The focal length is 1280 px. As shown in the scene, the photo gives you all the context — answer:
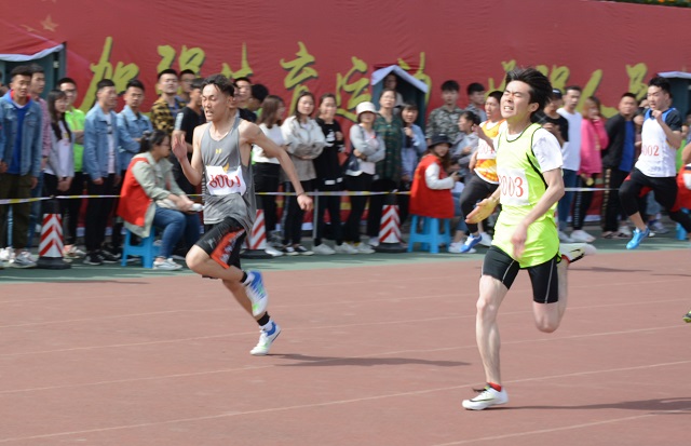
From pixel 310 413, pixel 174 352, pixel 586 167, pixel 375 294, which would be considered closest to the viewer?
pixel 310 413

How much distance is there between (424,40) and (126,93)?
619cm

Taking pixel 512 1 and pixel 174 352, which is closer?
pixel 174 352

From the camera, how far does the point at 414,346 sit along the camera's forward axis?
9836 mm

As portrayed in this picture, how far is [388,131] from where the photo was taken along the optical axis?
16812 millimetres

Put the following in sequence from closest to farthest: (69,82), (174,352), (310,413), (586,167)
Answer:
1. (310,413)
2. (174,352)
3. (69,82)
4. (586,167)

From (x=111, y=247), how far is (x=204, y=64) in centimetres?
331

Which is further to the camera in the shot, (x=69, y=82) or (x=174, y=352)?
(x=69, y=82)

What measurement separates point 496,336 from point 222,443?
5.99ft

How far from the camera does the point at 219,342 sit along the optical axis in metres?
9.80

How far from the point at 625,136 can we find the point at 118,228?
28.6 ft

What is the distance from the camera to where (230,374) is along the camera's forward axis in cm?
859

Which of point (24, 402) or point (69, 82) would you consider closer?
point (24, 402)

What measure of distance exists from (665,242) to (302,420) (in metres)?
12.9

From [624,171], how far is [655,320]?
898 cm

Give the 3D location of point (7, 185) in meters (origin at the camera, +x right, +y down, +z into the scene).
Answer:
(-3.66, -0.41, 13.84)

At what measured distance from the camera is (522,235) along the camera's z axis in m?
7.43

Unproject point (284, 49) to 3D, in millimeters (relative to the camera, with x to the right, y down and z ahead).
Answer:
(-861, -2452, 18062)

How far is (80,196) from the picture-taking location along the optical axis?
48.7 feet

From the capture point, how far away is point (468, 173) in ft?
58.9

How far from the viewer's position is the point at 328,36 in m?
18.6

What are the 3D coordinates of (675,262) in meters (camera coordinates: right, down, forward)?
(4.17, 0.51, 16.19)

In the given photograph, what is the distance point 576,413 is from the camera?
7543 mm
